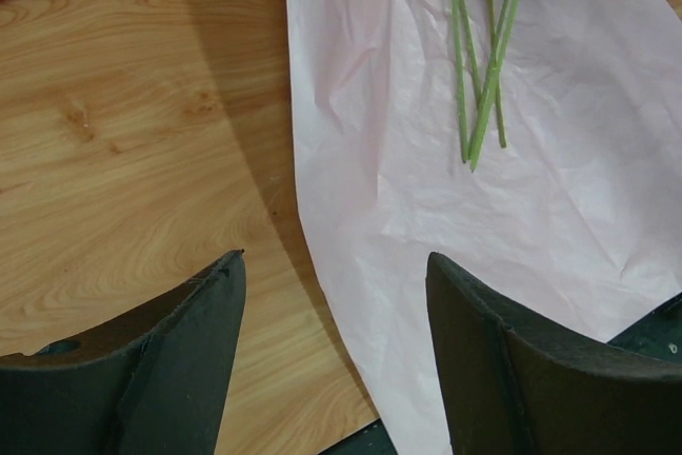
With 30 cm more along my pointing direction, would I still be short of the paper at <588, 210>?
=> no
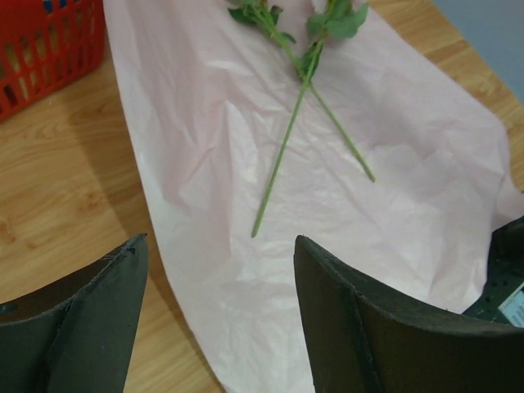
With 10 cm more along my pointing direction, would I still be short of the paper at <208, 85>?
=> yes
